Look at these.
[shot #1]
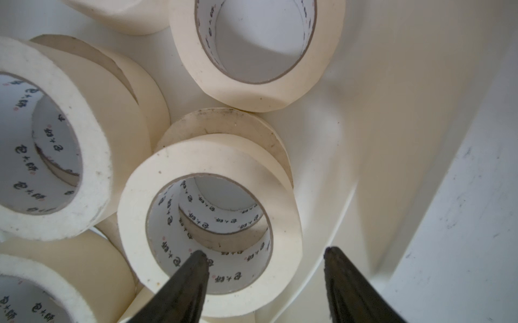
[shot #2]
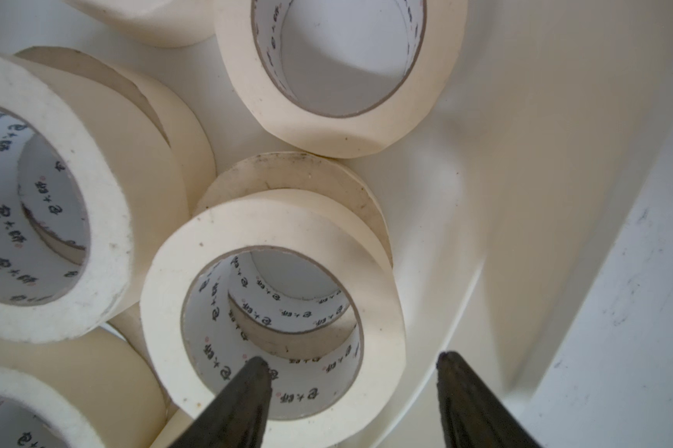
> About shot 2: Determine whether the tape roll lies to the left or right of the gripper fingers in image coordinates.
left
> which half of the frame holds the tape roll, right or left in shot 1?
left
